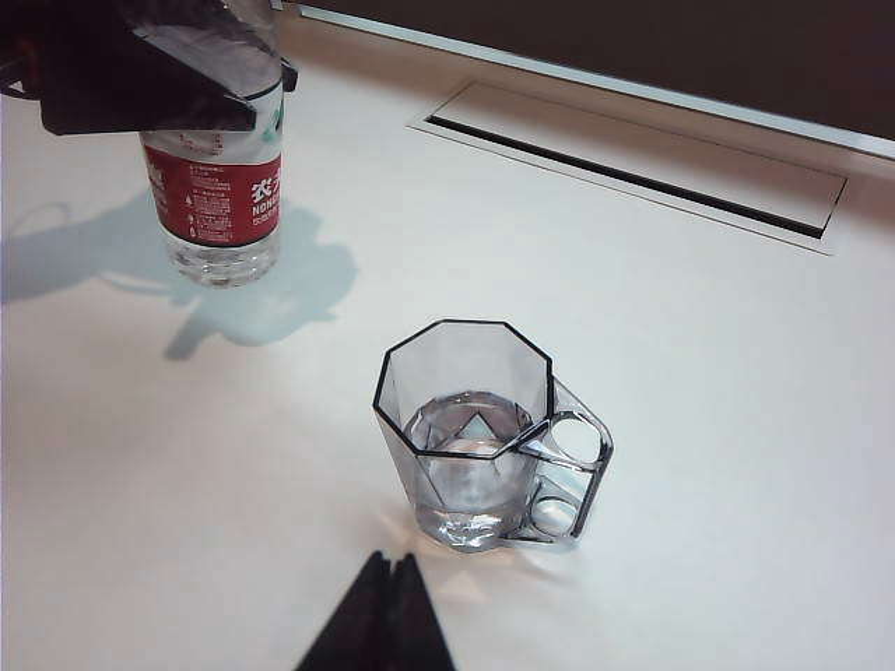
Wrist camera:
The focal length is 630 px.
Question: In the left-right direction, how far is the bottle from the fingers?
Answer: Roughly 11.4 centimeters left for the bottle.

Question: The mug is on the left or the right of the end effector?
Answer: Right, that's it.

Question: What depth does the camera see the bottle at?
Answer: Approximately 31.1 centimeters.

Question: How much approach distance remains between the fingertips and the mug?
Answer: Approx. 20.2 centimeters.

